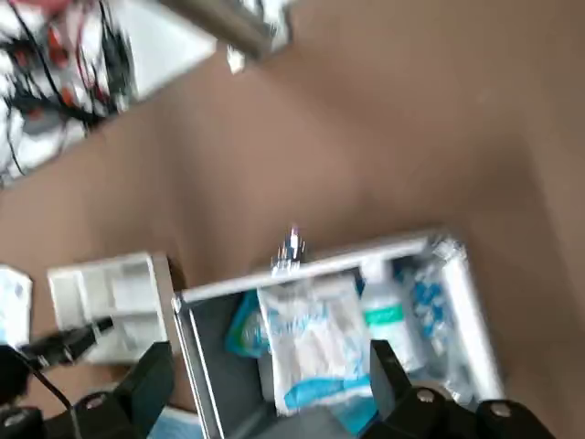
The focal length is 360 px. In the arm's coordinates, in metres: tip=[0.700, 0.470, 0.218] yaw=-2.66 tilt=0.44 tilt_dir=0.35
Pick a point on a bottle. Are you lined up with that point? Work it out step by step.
Bottle: pixel (387, 310)
Going straight down, the gripper lands at: (369, 271)
Offset right in the picture ≈ 0.018 m
Offset up in the picture ≈ -0.030 m
Picture right, in the arm's axes = (cos(yaw), sin(yaw)) = (cos(-2.66), sin(-2.66)) = (-0.886, -0.463)
Picture up, in the arm's axes = (-sin(yaw), cos(yaw)) = (0.463, -0.886)
Move = offset right * picture right + offset up * picture up = 0.018 * (-0.886, -0.463) + (-0.030) * (0.463, -0.886) = (-0.030, 0.018) m
Goal = tip + move = (0.700, 0.470) + (-0.030, 0.018) = (0.670, 0.488) m
Length of the move = sqrt((-0.030)^2 + 0.018^2) = 0.035 m
Lined up (within 0.02 m)? 0.035 >= 0.02, so no
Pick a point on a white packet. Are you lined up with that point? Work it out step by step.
White packet: pixel (313, 320)
Going straight down, the gripper lands at: (369, 271)
Offset right in the picture ≈ -0.042 m
Offset up in the picture ≈ -0.042 m
Picture right, in the arm's axes = (cos(yaw), sin(yaw)) = (cos(-2.66), sin(-2.66)) = (-0.886, -0.463)
Picture up, in the arm's axes = (-sin(yaw), cos(yaw)) = (0.463, -0.886)
Move = offset right * picture right + offset up * picture up = -0.042 * (-0.886, -0.463) + (-0.042) * (0.463, -0.886) = (0.018, 0.057) m
Goal = tip + move = (0.700, 0.470) + (0.018, 0.057) = (0.718, 0.527) m
Length of the move = sqrt(0.018^2 + 0.057^2) = 0.060 m
Lined up (within 0.02 m)? 0.060 >= 0.02, so no
